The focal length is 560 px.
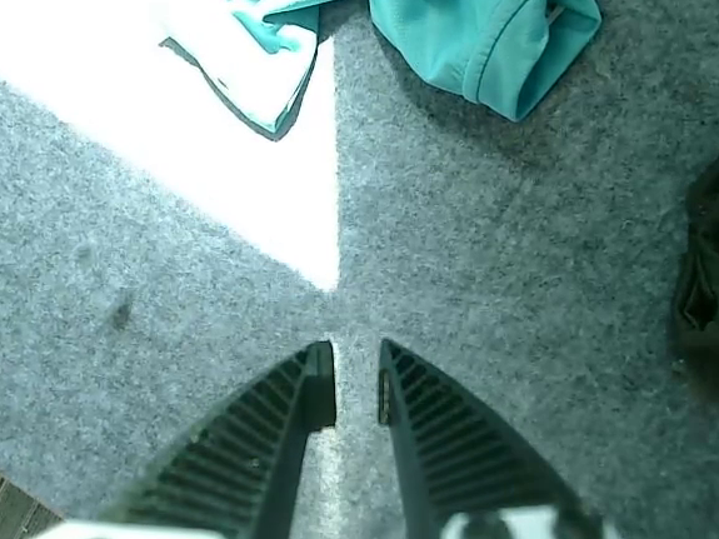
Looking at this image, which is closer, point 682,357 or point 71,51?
point 682,357

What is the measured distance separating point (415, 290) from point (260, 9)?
0.146 m

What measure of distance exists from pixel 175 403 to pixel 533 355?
6.84 inches

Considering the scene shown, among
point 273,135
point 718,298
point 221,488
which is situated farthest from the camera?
point 273,135

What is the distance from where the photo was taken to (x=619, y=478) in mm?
254

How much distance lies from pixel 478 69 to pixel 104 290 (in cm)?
20.8

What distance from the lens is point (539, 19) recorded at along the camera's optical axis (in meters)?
0.212

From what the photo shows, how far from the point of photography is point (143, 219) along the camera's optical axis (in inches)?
11.24

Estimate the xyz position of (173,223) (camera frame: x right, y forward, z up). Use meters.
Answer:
(-0.093, 0.284, 0.023)

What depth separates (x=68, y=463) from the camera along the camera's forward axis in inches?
11.28

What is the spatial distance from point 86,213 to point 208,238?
6.5cm

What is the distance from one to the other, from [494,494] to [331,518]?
21.0cm

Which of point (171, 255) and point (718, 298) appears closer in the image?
point (718, 298)

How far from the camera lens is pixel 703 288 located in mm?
237

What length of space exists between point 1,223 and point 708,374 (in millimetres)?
349

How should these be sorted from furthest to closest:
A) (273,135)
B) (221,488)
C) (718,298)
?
(273,135), (718,298), (221,488)

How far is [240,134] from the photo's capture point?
280mm

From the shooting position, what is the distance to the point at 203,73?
283 mm

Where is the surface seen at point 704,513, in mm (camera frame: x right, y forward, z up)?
(152, 248, -108)

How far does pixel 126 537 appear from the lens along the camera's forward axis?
0.074m

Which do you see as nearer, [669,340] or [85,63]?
[669,340]

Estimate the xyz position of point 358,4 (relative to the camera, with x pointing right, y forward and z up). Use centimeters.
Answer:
(-0.1, 27.4, 12.9)

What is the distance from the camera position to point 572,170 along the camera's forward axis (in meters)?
0.259
